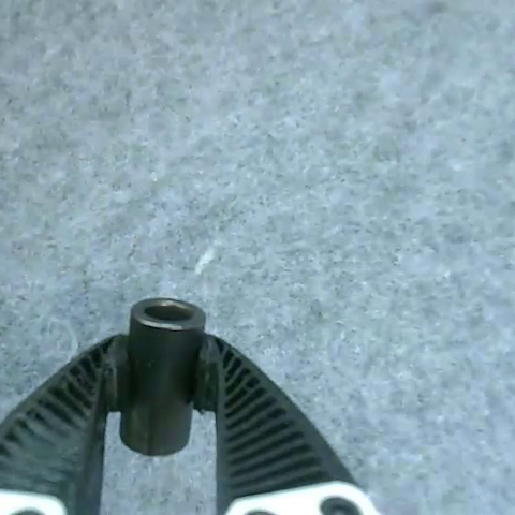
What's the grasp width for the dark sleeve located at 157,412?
1.7 centimeters
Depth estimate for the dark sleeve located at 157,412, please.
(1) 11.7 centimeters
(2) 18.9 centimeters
1
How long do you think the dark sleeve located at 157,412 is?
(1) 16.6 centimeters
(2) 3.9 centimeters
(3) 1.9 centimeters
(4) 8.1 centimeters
2
